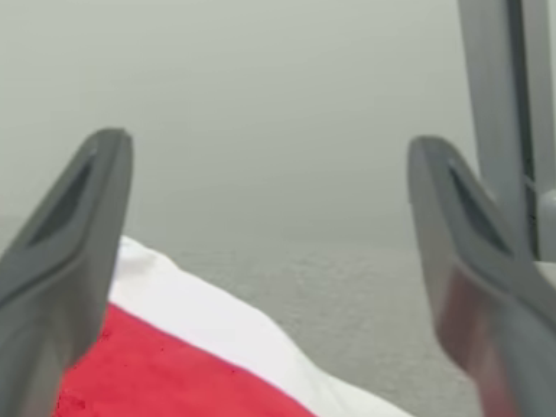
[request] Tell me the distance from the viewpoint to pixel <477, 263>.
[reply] 0.084 metres
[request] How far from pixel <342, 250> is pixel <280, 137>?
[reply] 0.300 metres
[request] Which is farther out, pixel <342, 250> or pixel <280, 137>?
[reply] pixel <280, 137>
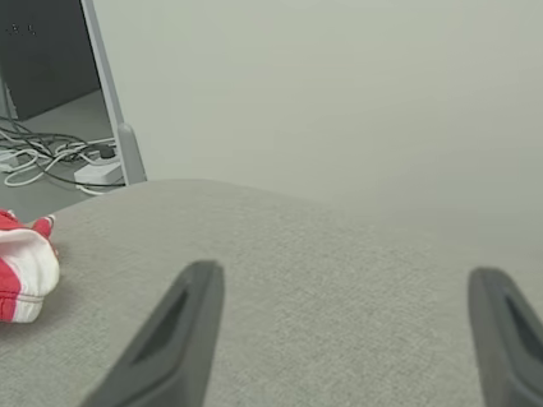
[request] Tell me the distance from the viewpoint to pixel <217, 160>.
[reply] 1.016 metres
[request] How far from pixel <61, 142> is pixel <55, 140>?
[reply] 0.021 metres
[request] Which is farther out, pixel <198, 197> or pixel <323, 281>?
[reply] pixel <198, 197>
